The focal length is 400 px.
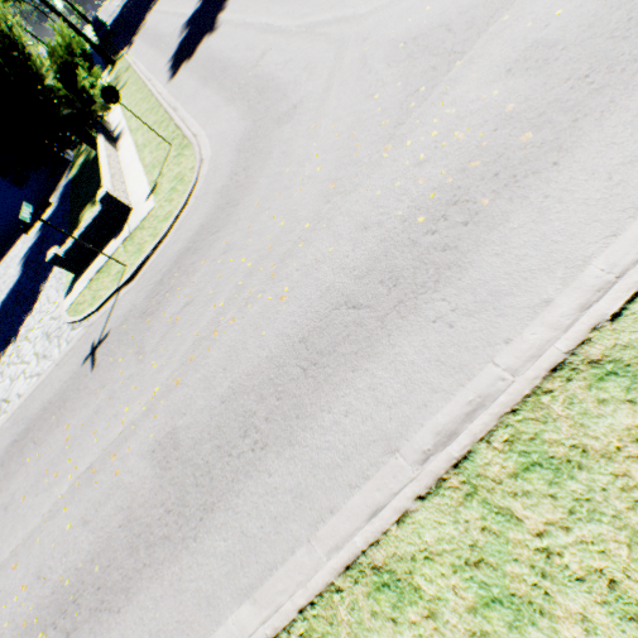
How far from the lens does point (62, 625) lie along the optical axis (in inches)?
252

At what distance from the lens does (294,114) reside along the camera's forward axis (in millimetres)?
9177

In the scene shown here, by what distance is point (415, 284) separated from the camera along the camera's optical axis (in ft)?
16.4

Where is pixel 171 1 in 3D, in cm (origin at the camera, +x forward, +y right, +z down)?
(3084, -1110, -2405)

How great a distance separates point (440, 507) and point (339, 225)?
4.33 m

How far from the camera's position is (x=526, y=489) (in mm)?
3248

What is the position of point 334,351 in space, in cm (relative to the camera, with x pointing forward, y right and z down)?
(536, 22, 43)

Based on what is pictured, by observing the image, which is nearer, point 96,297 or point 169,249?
point 169,249

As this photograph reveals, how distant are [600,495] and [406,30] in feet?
28.1

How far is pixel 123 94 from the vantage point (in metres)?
24.2

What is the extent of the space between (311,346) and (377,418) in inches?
60.6

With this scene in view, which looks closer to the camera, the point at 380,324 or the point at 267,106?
the point at 380,324

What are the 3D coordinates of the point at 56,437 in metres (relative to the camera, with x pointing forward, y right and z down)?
(9.35, -5.71, 2.59)

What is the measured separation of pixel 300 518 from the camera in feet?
15.2

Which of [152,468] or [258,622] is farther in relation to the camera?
[152,468]

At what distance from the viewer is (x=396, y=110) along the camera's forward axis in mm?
6834

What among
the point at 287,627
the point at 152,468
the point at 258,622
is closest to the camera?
the point at 287,627

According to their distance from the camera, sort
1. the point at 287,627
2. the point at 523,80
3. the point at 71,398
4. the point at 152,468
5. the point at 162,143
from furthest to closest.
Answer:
the point at 162,143
the point at 71,398
the point at 152,468
the point at 523,80
the point at 287,627

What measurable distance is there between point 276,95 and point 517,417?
32.6ft

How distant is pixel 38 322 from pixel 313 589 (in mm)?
13840

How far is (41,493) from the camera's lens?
8642 millimetres

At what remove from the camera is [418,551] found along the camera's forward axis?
11.7 feet

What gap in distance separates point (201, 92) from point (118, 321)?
31.1ft
